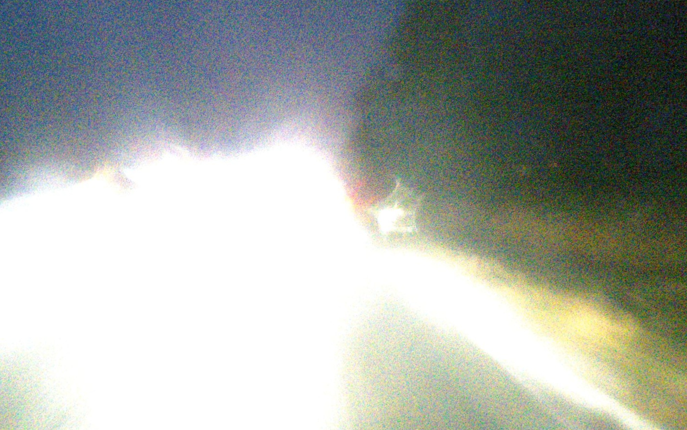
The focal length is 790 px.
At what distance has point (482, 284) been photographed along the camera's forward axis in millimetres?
11105

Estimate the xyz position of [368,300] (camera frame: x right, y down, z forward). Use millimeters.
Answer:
(333, 1094, 10633)

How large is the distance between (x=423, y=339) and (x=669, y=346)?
8.82 feet

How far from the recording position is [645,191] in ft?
57.5

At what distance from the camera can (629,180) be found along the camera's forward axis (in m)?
20.8

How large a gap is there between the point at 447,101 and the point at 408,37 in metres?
3.41

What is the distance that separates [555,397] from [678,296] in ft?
19.0

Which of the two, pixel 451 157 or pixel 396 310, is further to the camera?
pixel 451 157

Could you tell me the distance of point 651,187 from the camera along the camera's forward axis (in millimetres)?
17271

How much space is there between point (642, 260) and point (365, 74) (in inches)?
1787

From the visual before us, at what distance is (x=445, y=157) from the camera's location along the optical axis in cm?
5393

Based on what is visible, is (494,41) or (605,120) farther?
(494,41)

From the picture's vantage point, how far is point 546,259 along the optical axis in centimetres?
1724

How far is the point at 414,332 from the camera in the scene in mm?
8371

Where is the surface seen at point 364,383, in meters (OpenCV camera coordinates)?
(0.17, 1.28, 6.30)

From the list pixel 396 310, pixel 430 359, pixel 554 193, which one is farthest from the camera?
pixel 554 193

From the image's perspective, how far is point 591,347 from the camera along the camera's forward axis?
22.4ft

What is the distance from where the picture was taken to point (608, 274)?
13685 millimetres

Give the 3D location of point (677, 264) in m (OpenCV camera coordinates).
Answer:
(6.42, 0.91, 15.24)

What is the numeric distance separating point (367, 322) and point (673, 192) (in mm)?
9861

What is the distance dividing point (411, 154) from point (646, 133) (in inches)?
1515

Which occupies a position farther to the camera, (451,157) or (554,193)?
(451,157)

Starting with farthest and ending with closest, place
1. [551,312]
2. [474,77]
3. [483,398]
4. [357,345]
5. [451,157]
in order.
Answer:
[451,157] → [474,77] → [551,312] → [357,345] → [483,398]
